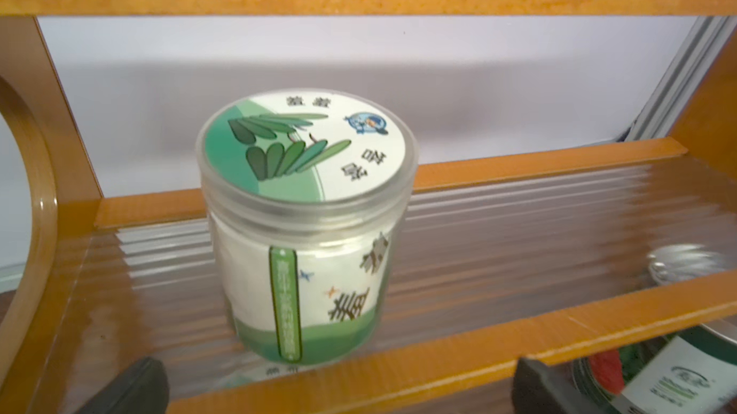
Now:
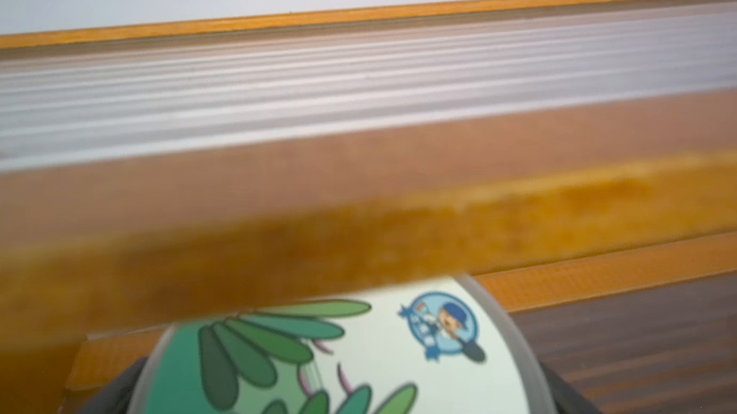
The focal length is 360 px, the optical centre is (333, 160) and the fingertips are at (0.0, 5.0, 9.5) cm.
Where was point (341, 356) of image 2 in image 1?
[310, 131]
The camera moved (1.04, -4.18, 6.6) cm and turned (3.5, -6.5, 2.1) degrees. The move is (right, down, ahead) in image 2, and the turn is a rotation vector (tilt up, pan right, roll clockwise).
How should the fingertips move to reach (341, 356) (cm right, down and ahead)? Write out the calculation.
In image 1: (310, 131)
Lens distortion: small, but non-square pixels can throw off triangulation
Depth: about 7.3 cm
Right of the camera: about 0.2 cm
Down from the camera: about 3.7 cm
From the fingertips = (right, down, depth) - fingertips = (0.2, 3.7, 7.3) - (0.0, 5.0, 9.5) = (0.2, -1.3, -2.2) cm
Would closing now pinch that exact spot? no
